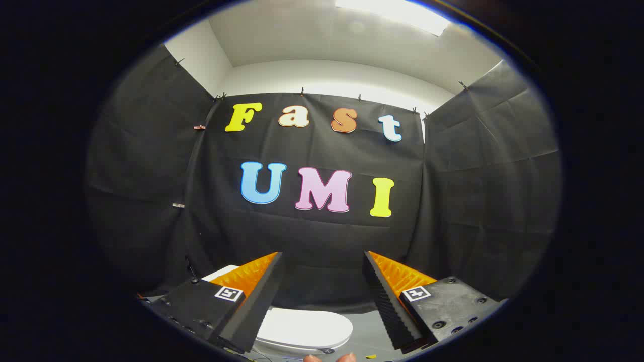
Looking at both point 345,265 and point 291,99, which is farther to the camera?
point 291,99

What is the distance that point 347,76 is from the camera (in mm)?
1346

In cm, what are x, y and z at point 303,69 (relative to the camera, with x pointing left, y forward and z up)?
(25.7, 133.8, 150.0)

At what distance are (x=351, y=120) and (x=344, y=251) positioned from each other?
1.04m

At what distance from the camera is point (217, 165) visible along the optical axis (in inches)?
39.21

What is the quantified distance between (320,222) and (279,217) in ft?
0.81

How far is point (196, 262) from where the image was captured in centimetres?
86.1

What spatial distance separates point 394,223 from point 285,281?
83.4cm

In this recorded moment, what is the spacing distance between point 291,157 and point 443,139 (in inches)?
42.09

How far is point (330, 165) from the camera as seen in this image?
1.04 meters

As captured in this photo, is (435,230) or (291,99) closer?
(435,230)

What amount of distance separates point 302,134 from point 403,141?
2.428ft

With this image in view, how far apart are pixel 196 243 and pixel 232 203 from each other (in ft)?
1.68

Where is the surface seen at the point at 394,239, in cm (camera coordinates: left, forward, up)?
(-44.6, 96.7, -38.4)

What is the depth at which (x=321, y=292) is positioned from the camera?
892 millimetres

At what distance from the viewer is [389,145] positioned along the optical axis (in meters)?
1.08

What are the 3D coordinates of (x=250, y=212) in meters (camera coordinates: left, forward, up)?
(0.475, 0.948, -0.176)

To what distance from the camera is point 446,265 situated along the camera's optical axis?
0.64 meters

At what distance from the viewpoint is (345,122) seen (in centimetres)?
111.3

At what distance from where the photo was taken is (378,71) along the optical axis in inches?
56.24
